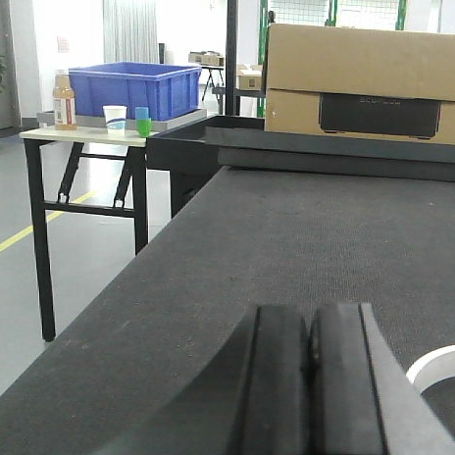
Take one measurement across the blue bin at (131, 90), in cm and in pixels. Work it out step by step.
Real size ≈ 42.5 cm
Endpoints: (70, 86), (198, 95)
Size in pixels = √((198 − 70)² + (95 − 86)²) = 128 px
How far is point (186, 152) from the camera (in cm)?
132.7
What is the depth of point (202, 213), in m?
0.731
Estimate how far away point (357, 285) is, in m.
0.522
